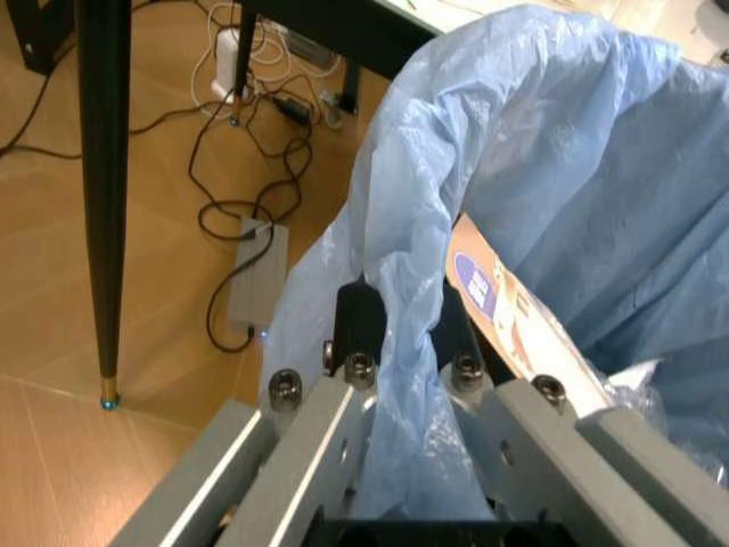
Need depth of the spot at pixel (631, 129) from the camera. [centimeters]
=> Its depth is about 16 centimeters.
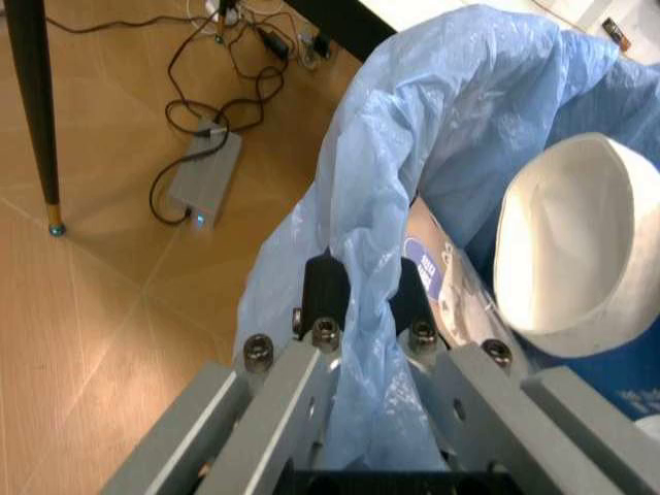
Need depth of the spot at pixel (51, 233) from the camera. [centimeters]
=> Its depth is about 83 centimeters.
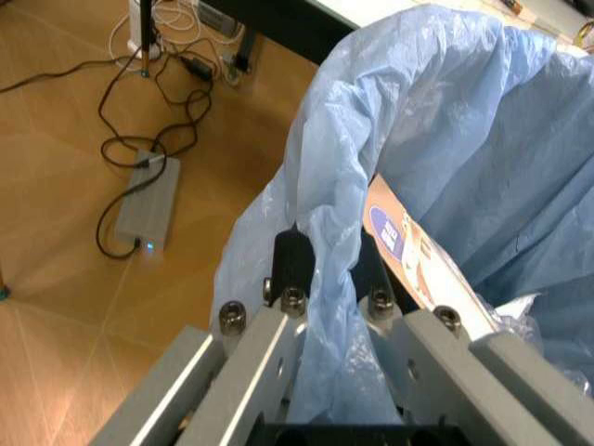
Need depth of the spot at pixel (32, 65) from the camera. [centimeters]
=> Its depth is about 104 centimeters.
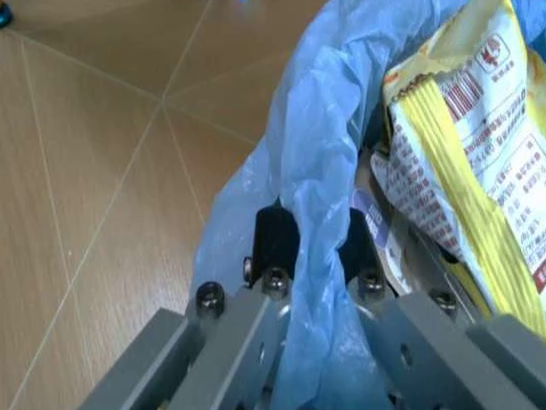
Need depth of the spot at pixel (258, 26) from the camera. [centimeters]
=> Its depth is about 50 centimeters.
